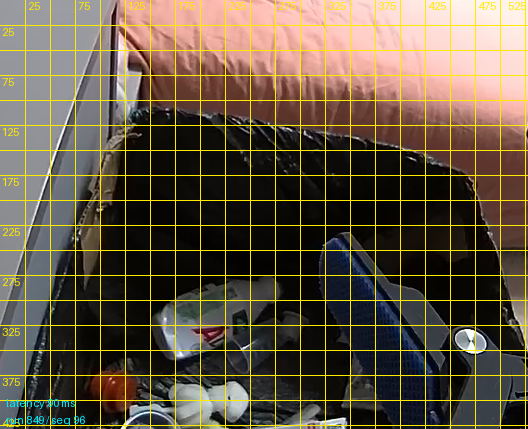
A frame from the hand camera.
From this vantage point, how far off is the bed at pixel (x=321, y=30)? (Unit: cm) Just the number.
83.6
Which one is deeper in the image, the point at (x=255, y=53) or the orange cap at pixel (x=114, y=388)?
point at (x=255, y=53)
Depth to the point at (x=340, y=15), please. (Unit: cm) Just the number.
88.1
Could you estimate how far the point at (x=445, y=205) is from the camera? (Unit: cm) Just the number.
40.1
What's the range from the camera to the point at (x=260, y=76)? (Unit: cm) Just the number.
75.6
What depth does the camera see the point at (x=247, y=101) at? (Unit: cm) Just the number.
77.0
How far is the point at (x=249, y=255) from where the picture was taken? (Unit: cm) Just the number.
48.3
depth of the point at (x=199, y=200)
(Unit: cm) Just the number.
42.0
